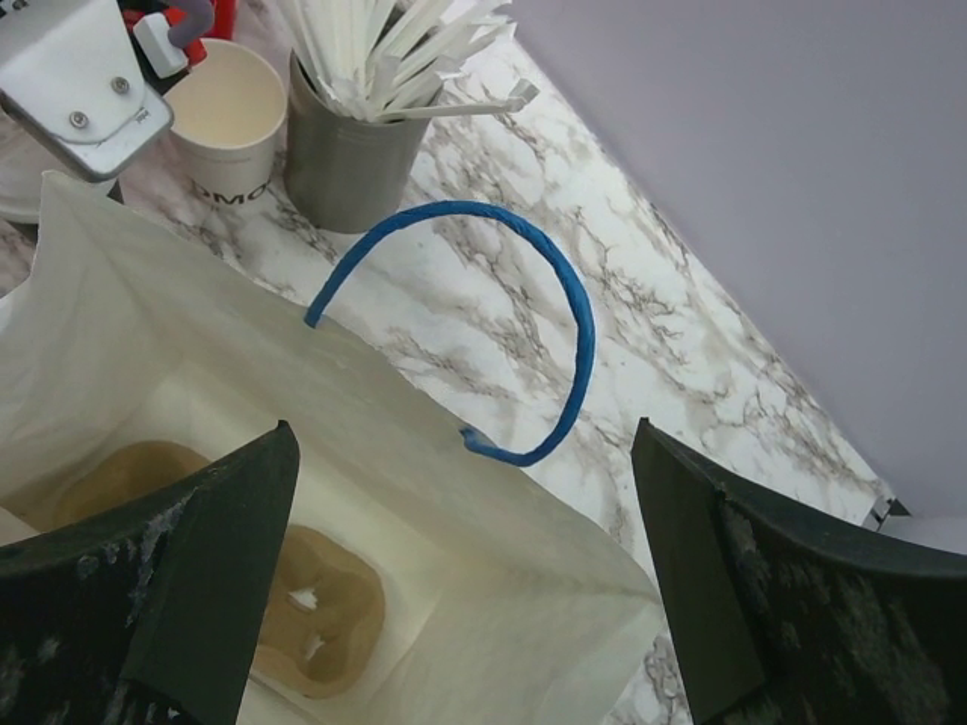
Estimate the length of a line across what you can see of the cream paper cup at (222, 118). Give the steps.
True size ≈ 11.7 cm
Edge pixels: (204, 197), (239, 45)
Size in pixels = √((239 − 204)² + (197 − 45)²) = 156 px
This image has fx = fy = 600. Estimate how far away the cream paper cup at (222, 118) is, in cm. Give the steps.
Distance from the camera = focal length × true size / size in pixels = 600 × 11.7 / 156 = 45.0 cm
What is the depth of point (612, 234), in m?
0.63
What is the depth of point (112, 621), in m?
0.08
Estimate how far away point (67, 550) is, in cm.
7.7
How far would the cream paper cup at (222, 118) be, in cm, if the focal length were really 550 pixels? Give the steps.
Distance from the camera = focal length × true size / size in pixels = 550 × 11.7 / 156 = 41.2 cm
